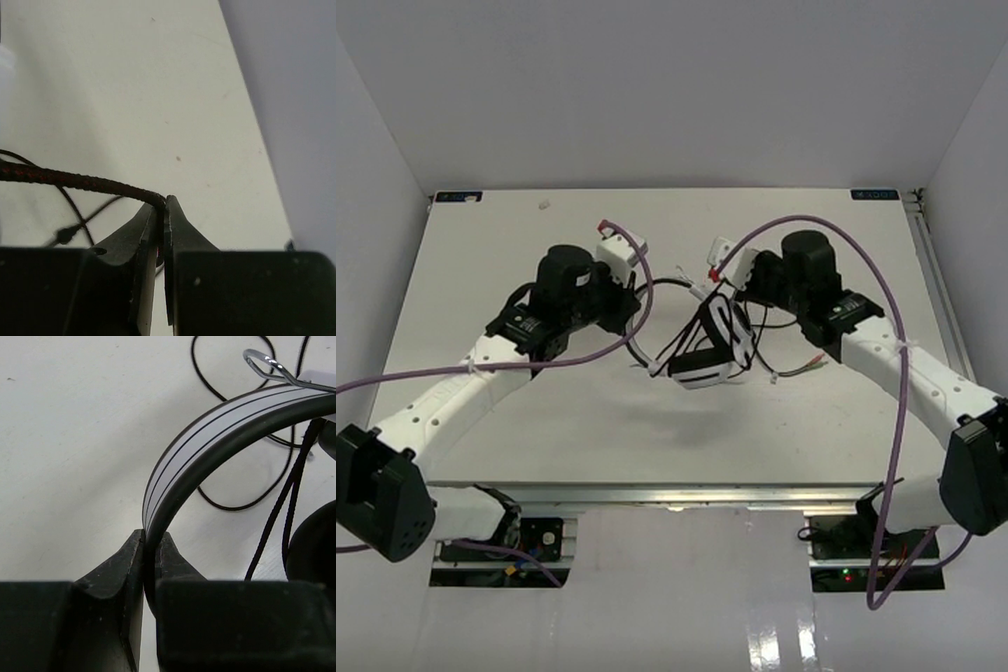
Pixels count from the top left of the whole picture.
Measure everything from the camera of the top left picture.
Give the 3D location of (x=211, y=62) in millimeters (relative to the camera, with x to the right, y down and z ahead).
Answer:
(74, -179, 465)

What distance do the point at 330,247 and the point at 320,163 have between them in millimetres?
180

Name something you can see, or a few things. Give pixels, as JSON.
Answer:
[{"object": "thin braided black cord", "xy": [55, 175]}]

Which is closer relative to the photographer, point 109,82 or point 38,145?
point 38,145

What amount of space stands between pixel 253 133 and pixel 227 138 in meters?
0.071

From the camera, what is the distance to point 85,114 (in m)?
0.333

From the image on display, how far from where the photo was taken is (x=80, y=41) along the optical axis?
339 millimetres

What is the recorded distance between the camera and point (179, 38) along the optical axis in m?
0.431

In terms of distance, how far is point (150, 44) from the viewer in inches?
15.67

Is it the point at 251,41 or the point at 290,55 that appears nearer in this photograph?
the point at 290,55

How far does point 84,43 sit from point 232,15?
0.310 metres

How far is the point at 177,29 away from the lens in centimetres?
43.0

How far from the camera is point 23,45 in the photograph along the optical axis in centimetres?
30.3

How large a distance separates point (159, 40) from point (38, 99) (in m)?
0.202

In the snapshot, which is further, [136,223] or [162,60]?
[162,60]

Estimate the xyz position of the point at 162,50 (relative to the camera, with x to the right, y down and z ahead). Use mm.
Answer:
(-8, -175, 409)

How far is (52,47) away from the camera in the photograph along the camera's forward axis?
0.320 m

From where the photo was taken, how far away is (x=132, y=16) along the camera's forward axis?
0.386 metres
